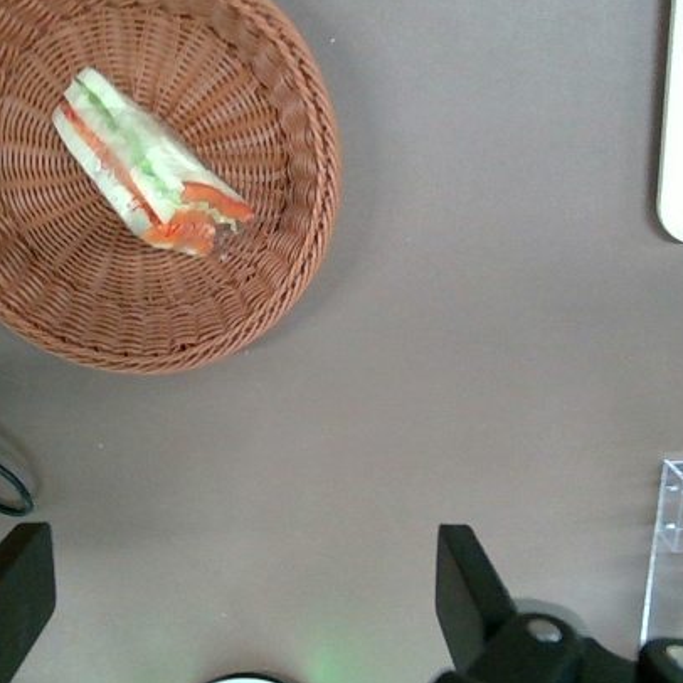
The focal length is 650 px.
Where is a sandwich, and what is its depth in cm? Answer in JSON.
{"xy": [152, 165], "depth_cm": 39.1}
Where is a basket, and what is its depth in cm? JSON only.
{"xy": [135, 325], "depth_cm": 51.3}
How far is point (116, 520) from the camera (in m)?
0.60
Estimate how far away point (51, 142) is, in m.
0.47
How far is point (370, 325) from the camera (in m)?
0.54
